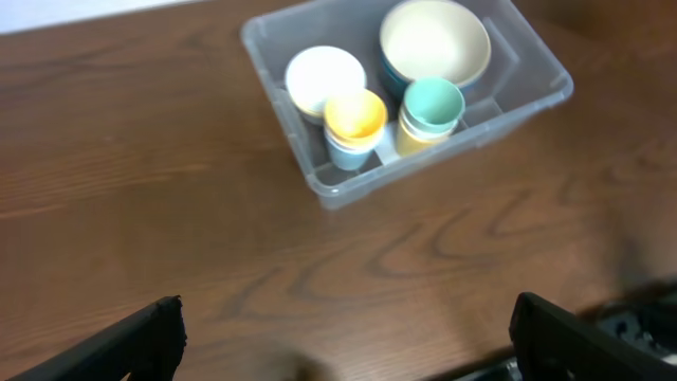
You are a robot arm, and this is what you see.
What is the fingertip distance to the yellow round dish at (355, 111) in cm? Tell me briefly. Answer: 38.0 centimetres away.
